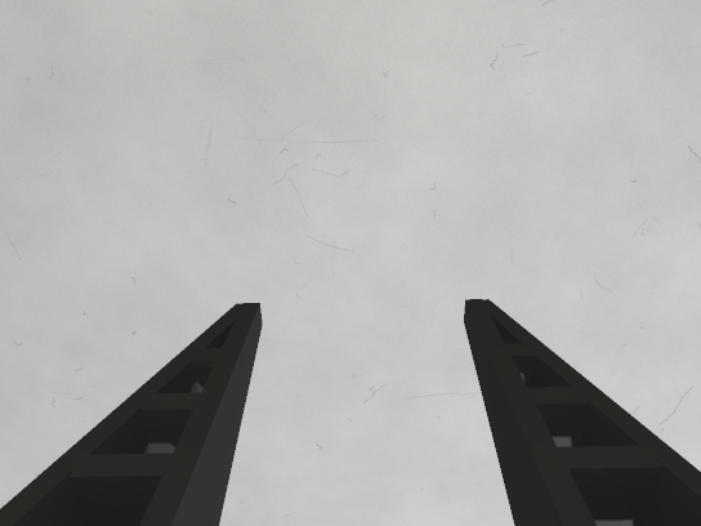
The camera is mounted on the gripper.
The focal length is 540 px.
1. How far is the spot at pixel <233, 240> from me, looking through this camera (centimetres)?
I'd estimate 22.0 centimetres.
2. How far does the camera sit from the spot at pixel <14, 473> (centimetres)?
Around 27.9 centimetres.
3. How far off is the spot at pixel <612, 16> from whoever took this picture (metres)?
Somewhere near 0.179 metres.
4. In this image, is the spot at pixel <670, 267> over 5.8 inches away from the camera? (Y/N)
Y
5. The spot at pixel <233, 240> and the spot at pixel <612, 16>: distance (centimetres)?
It comes to 16.0 centimetres.
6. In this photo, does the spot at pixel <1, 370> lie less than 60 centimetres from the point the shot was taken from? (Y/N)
Y
